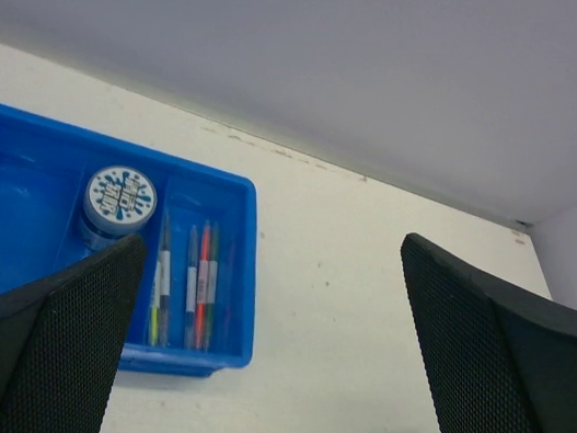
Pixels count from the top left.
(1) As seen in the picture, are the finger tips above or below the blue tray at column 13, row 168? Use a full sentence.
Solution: In the picture, the finger tips are below the blue tray at column 13, row 168.
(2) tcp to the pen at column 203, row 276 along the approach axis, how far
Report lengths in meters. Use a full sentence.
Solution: The pen at column 203, row 276 lies ahead of the gripper tips, along the gripper axis, by 0.162 m.
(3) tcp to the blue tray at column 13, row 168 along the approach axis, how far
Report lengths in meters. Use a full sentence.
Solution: The blue tray at column 13, row 168 lies ahead of the gripper tips, along the gripper axis, by 0.223 m.
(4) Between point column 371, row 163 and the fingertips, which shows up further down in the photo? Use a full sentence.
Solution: In the photo, the fingertips appear further down.
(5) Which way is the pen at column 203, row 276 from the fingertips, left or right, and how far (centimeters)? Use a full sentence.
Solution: The sideways correction needed to align the end effector with the pen at column 203, row 276 is 8.7 cm to the left.
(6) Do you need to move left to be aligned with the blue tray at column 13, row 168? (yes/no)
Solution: yes
